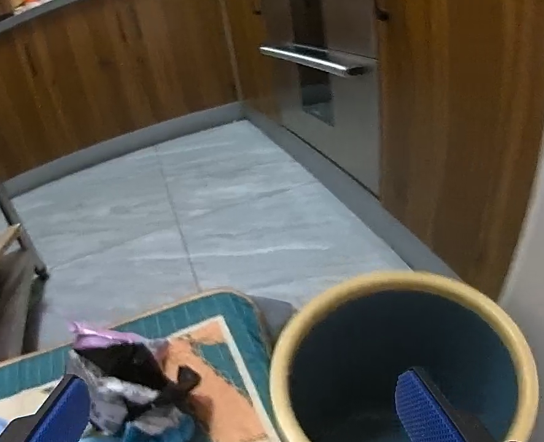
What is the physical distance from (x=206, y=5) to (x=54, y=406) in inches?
65.29

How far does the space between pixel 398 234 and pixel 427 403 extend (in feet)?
2.427

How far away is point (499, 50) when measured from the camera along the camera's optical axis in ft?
1.269

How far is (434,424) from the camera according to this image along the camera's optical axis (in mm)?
81

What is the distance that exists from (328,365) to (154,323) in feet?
0.697

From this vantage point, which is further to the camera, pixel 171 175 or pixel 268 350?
pixel 171 175

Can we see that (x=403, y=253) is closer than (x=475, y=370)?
No

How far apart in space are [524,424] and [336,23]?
775 mm

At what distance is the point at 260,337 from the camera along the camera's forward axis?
0.416 m

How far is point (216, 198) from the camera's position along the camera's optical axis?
1145 mm

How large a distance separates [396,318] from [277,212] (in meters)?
0.648

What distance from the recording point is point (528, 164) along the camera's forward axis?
1.328ft

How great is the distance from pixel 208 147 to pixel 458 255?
1133 mm

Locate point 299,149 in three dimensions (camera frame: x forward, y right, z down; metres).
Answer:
(1.211, 0.091, -0.232)

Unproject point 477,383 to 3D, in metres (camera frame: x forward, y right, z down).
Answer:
(0.352, 0.237, 0.173)

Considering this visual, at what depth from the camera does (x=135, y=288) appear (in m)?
0.838

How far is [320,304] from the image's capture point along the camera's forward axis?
384mm

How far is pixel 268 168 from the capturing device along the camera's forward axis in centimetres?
126.5

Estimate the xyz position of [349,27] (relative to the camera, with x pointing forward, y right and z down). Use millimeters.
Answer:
(692, 161, -398)

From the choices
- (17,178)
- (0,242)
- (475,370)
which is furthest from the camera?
(17,178)

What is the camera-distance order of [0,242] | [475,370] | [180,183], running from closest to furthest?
[475,370]
[0,242]
[180,183]

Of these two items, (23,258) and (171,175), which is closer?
(23,258)

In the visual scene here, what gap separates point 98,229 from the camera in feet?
3.608
